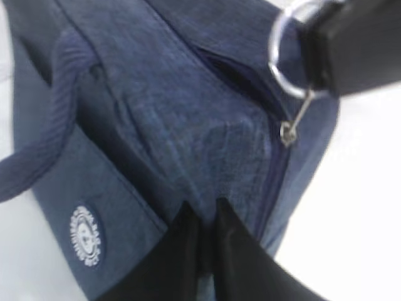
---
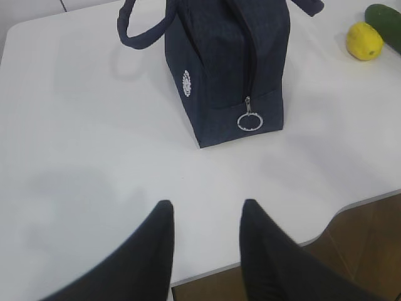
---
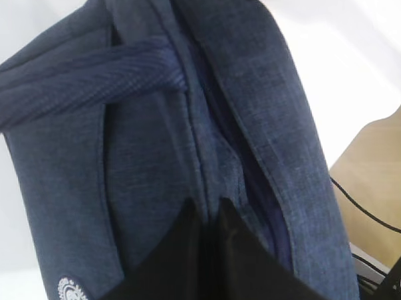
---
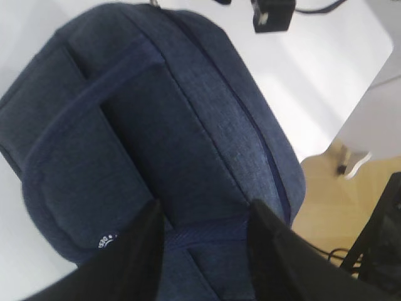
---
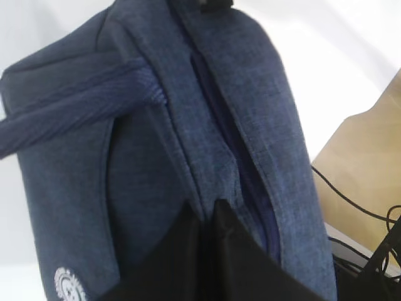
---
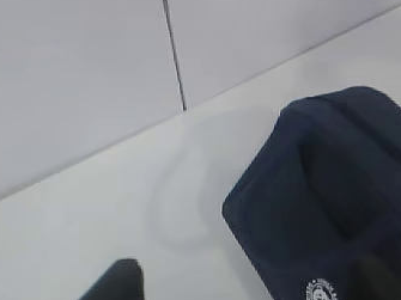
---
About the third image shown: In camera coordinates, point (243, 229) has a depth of 9.5cm.
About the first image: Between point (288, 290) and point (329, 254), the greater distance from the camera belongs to point (329, 254).
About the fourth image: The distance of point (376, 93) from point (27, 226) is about 120.2cm.
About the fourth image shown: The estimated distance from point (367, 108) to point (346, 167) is 40.0cm.
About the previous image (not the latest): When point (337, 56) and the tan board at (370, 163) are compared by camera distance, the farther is the tan board at (370, 163).
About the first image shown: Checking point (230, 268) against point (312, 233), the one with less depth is point (230, 268).
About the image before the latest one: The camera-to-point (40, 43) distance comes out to 35.6cm.
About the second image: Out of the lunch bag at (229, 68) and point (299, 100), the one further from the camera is point (299, 100).
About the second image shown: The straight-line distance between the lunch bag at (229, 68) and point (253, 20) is 5.1cm.
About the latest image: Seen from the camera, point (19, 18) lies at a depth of 52.7cm.
